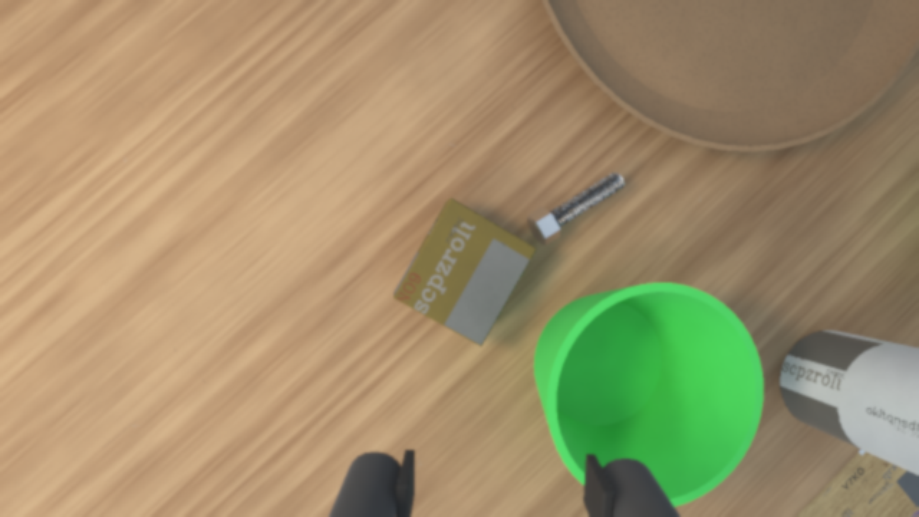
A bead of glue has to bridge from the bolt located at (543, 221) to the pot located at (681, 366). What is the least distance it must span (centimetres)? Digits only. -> 3.8
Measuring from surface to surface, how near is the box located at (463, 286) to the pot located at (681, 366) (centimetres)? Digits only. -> 3.0
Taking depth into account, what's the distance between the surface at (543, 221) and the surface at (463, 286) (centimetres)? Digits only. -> 6.2
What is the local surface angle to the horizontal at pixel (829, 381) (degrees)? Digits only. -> 90
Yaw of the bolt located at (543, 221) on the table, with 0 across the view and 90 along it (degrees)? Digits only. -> 31
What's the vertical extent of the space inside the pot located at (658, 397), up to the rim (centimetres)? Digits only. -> 6.7
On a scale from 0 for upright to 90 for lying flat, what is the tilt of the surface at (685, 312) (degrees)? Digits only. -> 11
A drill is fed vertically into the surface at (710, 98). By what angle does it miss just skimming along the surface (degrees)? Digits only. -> 90
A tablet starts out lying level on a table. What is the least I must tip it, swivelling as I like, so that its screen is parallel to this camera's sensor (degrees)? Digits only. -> 8
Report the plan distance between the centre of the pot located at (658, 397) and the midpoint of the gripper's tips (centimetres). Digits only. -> 10.7
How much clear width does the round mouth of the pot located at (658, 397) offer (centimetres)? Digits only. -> 10.6
